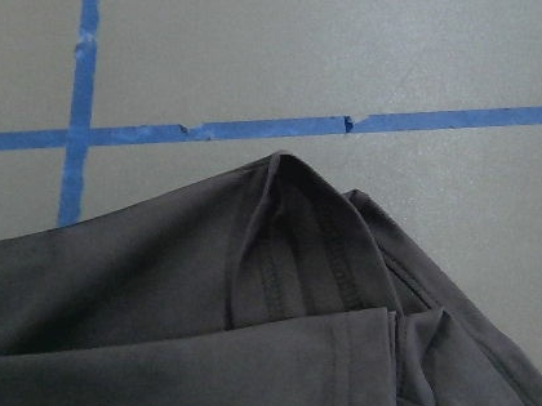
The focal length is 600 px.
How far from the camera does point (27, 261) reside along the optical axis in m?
0.248

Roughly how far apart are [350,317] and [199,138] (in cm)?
11.4

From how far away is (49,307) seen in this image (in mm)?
234

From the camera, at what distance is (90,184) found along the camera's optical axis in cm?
27.3

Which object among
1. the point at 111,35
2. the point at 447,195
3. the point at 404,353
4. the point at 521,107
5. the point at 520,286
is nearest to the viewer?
the point at 404,353

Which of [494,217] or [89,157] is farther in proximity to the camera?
[89,157]

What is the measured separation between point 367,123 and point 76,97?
14.1cm

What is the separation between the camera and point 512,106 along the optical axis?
0.943 ft

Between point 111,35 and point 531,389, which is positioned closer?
point 531,389

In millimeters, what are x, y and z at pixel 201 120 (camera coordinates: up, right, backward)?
(39, -33, -288)

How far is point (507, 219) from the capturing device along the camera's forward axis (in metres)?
0.259

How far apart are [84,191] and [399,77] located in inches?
6.30

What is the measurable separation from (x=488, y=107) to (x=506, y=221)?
2.43 inches

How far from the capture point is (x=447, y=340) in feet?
0.744

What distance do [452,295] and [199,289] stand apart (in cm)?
10.4

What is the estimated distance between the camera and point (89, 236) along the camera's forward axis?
250 millimetres

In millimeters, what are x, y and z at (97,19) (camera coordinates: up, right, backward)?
(95, -90, -320)

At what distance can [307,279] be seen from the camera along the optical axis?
0.242 meters

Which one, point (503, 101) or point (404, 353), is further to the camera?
point (503, 101)

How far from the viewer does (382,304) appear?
0.763 ft

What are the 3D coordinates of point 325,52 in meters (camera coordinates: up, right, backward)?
(0.077, 0.028, -0.306)

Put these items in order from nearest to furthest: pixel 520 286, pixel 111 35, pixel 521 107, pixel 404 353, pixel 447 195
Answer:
pixel 404 353
pixel 520 286
pixel 447 195
pixel 521 107
pixel 111 35

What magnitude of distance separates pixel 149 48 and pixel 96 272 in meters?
0.128
